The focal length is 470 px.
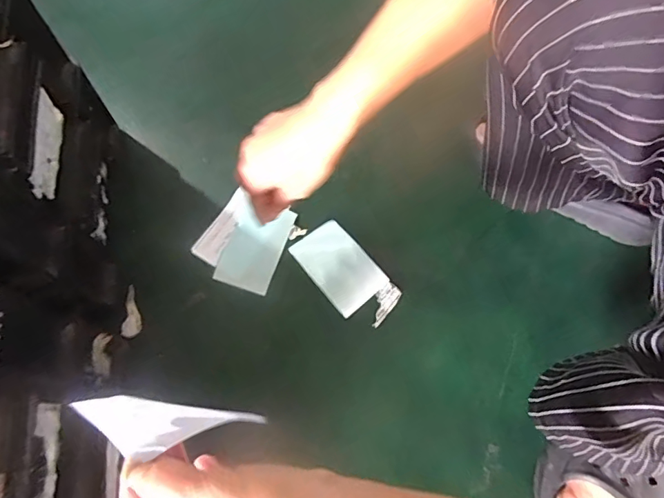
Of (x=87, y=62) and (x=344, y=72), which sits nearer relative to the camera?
(x=344, y=72)

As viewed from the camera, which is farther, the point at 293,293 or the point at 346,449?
the point at 293,293

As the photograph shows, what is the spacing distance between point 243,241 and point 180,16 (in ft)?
1.206

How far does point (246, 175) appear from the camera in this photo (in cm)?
37.4

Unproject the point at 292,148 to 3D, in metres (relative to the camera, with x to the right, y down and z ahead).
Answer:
(-0.030, -0.075, 0.353)

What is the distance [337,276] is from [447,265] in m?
0.127

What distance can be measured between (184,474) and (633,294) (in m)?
0.509

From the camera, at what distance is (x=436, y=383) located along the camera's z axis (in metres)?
0.490

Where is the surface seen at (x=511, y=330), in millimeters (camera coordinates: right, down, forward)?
(196, 89, 515)

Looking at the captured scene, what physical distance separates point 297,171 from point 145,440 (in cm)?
20.9

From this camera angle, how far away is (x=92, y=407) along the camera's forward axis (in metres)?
0.267

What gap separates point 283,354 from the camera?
0.484 metres

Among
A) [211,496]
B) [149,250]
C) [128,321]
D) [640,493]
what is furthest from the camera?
[149,250]

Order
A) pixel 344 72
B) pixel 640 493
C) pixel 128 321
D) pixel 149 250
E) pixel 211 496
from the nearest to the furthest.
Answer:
1. pixel 211 496
2. pixel 344 72
3. pixel 640 493
4. pixel 128 321
5. pixel 149 250

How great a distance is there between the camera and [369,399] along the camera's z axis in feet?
1.559

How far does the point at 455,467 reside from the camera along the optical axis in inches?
18.10

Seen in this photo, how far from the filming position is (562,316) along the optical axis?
0.520 meters

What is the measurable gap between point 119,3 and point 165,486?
0.694 metres

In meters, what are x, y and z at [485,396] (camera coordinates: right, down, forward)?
(0.159, 0.152, 0.486)

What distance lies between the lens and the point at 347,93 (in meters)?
0.344

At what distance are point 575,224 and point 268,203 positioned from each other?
36.9 cm

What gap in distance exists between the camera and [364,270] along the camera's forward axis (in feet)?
1.689
